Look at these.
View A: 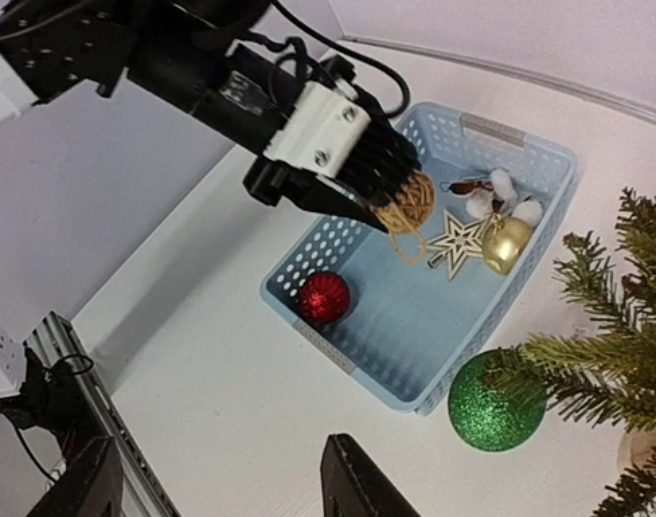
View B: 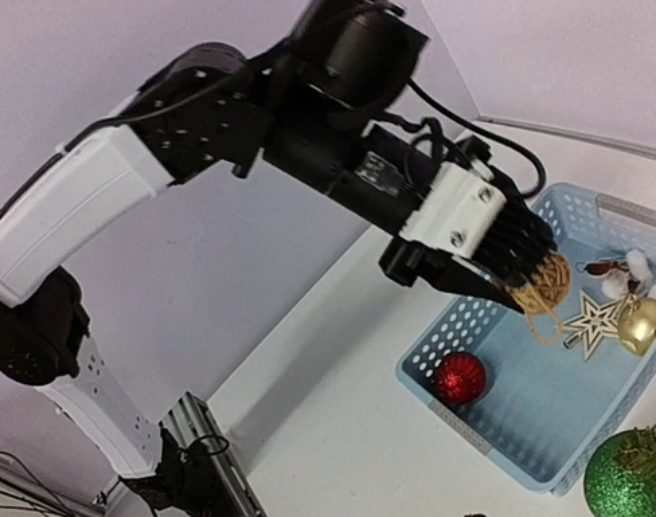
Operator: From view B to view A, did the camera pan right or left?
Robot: right
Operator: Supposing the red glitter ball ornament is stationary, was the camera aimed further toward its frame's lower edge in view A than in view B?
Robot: yes
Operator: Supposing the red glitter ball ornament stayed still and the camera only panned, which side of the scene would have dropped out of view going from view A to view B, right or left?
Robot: right
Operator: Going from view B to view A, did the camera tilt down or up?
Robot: down
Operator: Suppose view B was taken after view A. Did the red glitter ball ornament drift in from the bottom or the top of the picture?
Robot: the top
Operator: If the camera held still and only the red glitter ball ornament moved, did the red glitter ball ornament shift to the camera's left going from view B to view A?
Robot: yes
